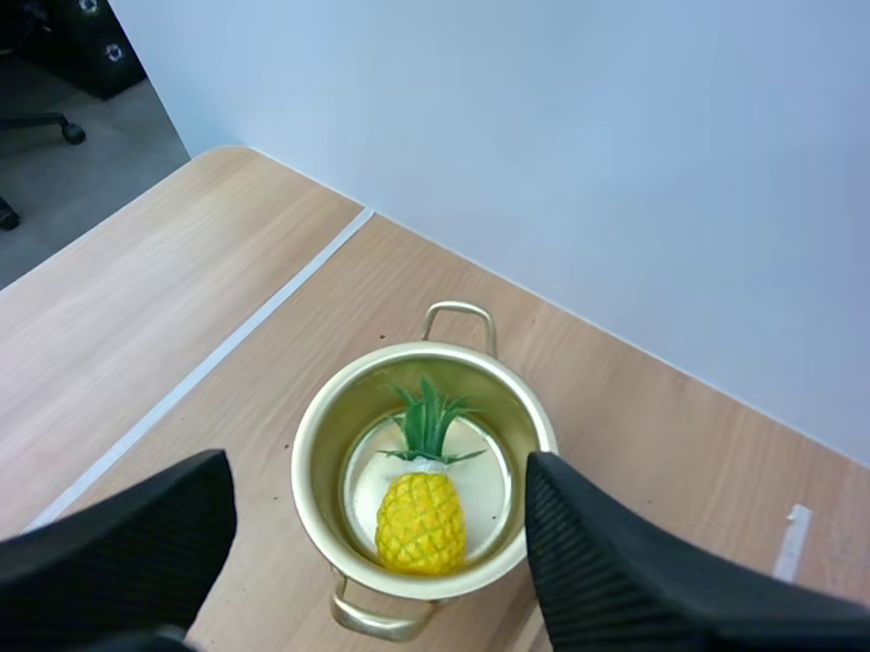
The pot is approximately 0.162 m in width.
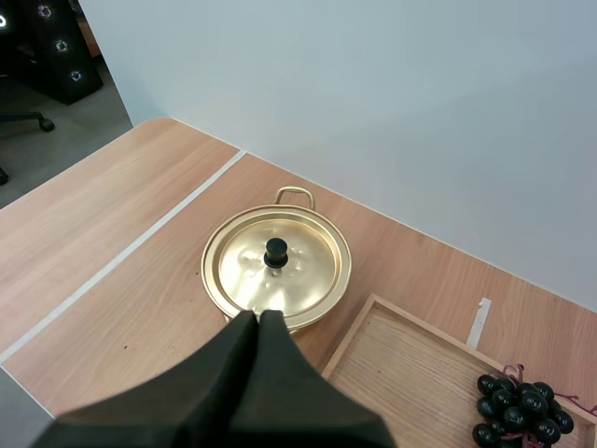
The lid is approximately 0.166 m in width.
